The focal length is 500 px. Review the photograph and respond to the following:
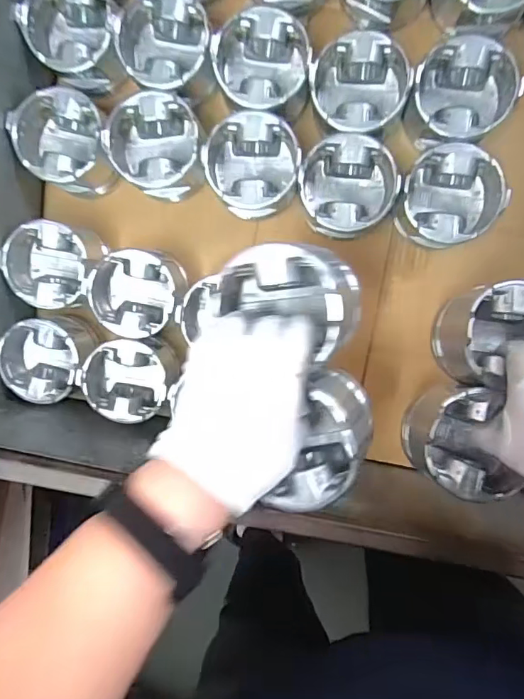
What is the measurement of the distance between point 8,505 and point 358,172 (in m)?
0.798

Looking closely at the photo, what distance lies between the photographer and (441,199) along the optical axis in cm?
57.4

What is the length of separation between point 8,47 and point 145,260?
0.850ft

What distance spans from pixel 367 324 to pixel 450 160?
0.205 meters

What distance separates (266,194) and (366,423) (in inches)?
10.99

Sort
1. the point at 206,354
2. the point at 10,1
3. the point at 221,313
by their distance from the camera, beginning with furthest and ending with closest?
the point at 10,1 → the point at 221,313 → the point at 206,354

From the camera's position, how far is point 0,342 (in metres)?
0.588

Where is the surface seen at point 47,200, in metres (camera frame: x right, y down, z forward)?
(-0.275, -0.191, 0.641)

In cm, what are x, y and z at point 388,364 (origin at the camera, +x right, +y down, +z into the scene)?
(16.0, 1.9, 63.4)

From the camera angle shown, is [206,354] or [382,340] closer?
[206,354]

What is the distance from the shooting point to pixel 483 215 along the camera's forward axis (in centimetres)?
56.0

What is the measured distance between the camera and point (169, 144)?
0.581m

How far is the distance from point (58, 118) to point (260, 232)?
0.264m

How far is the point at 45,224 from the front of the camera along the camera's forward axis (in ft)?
1.864

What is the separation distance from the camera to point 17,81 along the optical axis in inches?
21.58

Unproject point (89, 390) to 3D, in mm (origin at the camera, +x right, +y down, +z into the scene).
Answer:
(-202, 48, 586)

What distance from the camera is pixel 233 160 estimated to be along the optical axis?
0.573 m

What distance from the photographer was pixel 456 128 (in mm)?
513

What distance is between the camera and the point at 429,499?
22.26 inches

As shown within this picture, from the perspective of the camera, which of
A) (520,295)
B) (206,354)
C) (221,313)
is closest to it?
(206,354)

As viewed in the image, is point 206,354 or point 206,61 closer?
point 206,354

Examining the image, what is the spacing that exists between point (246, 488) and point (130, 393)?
1.095 feet

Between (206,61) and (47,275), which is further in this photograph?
(47,275)
